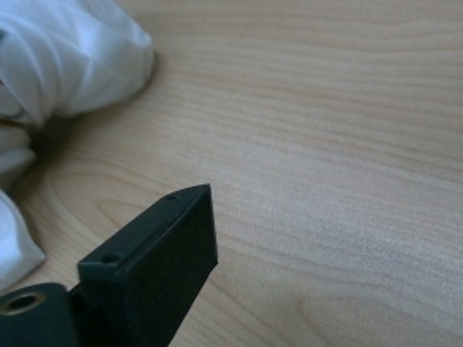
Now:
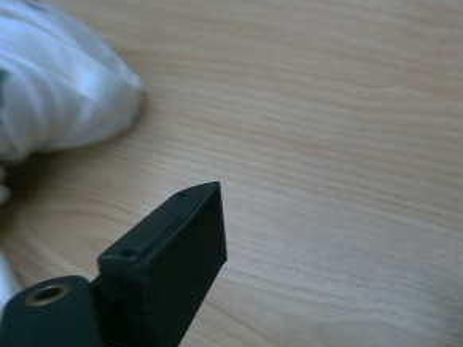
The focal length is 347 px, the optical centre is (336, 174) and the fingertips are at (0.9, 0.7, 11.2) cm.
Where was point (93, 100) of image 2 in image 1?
[94, 59]
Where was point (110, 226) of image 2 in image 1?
[116, 187]
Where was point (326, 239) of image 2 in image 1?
[320, 200]
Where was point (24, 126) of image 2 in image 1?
[29, 88]
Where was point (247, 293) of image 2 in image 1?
[230, 258]
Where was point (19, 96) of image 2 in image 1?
[16, 55]
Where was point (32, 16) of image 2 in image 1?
out of view
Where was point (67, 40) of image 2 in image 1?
[68, 0]
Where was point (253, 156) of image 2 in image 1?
[254, 111]
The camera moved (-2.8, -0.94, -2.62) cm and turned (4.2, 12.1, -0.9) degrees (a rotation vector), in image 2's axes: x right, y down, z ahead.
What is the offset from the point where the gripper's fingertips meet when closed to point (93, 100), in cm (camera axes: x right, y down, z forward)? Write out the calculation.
Same point in image 1: (94, 59)
Lens distortion: small
Corrected for the turn = (94, 59) rotated by (-4.2, -12.1, 0.9) degrees = (-25, 62)
Parallax in x = -25 - 93 = -118 px
Pixels from centre = -25 - 336 = -361 px
Depth = (focal length · move right - pixels from centre · move ahead) / parallax = (347 · (-2.8) - (-361) · (-2.62)) / (-118) = (-971.6 - 945.82) / (-118) = -1917.42 / (-118) = 16.2 cm
Right of the camera = (x - centre x) · depth / focal length = (93 - 336) · 16.2 / 347 = -11.3 cm
Down from the camera = (y - centre y) · depth / focal length = (100 - 174) · 16.2 / 347 = -3.5 cm
From the fingertips = (right, down, depth) - fingertips = (-11.3, -3.5, 16.2) - (0.9, 0.7, 11.2) = (-12.2, -4.2, 5.0) cm
If I closed now, would that point be between the fingertips? no
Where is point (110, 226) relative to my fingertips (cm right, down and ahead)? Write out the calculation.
Same point in image 1: (116, 187)
Lens distortion: small
Corrected for the turn = (116, 187) rotated by (-4.2, -12.1, 0.9) degrees = (-7, 213)
Parallax in x = -7 - 110 = -117 px
Pixels from centre = -7 - 336 = -343 px
Depth = (focal length · move right - pixels from centre · move ahead) / parallax = (347 · (-2.8) - (-343) · (-2.62)) / (-117) = (-971.6 - 898.66) / (-117) = -1870.26 / (-117) = 16.0 cm
Right of the camera = (x - centre x) · depth / focal length = (110 - 336) · 16.0 / 347 = -10.4 cm
Down from the camera = (y - centre y) · depth / focal length = (226 - 174) · 16.0 / 347 = 2.4 cm
From the fingertips = (right, down, depth) - fingertips = (-10.4, 2.4, 16.0) - (0.9, 0.7, 11.2) = (-11.3, 1.7, 4.8) cm
If I closed now, would that point be between the fingertips? no
